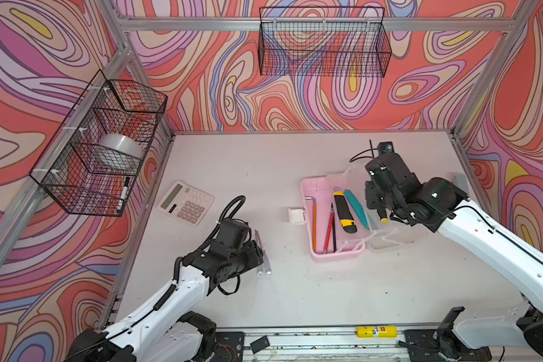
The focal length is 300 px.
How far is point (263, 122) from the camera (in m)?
1.24
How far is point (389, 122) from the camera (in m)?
1.25
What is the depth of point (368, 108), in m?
1.21
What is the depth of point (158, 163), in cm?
119.4
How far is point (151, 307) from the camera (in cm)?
48.2
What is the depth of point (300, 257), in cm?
89.4
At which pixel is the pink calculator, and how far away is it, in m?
(183, 201), 0.999 m
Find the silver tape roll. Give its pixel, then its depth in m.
(117, 145), 0.750 m
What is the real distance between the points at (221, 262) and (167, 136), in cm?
81.4
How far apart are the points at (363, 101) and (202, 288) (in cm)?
89.0
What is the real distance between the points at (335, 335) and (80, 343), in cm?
57.1
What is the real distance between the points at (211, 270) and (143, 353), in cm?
16.5
